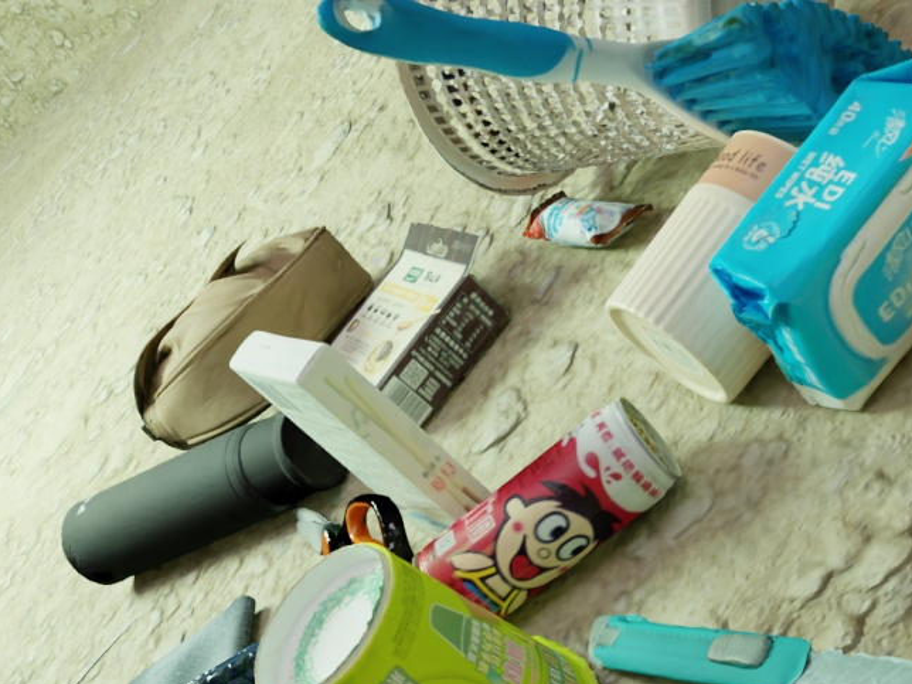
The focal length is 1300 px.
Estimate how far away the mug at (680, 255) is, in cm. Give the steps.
Edge pixels: (797, 148), (645, 355)
Physical size parallel to the image plane: about 12.8 cm
Size in pixels = sqrt((797 - 645)^2 + (355 - 148)^2) = 257 px
Depth = focal length * physical size / size in pixels = 1300 * 12.8 / 257 = 64.7 cm
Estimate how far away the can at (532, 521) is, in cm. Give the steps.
Edge pixels: (452, 589), (655, 430)
Physical size parallel to the image plane: about 12.7 cm
Size in pixels = sqrt((655 - 452)^2 + (589 - 430)^2) = 258 px
Depth = focal length * physical size / size in pixels = 1300 * 12.7 / 258 = 64.0 cm
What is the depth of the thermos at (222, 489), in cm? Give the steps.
Edge pixels: (67, 561), (317, 444)
Physical size parallel to the image plane: about 19.5 cm
Size in pixels = sqrt((317 - 67)^2 + (561 - 444)^2) = 276 px
Depth = focal length * physical size / size in pixels = 1300 * 19.5 / 276 = 91.8 cm
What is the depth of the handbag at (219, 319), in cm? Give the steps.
Edge pixels: (337, 238), (148, 435)
Physical size parallel to the image plane: about 20.0 cm
Size in pixels = sqrt((337 - 148)^2 + (435 - 238)^2) = 273 px
Depth = focal length * physical size / size in pixels = 1300 * 20.0 / 273 = 95.2 cm
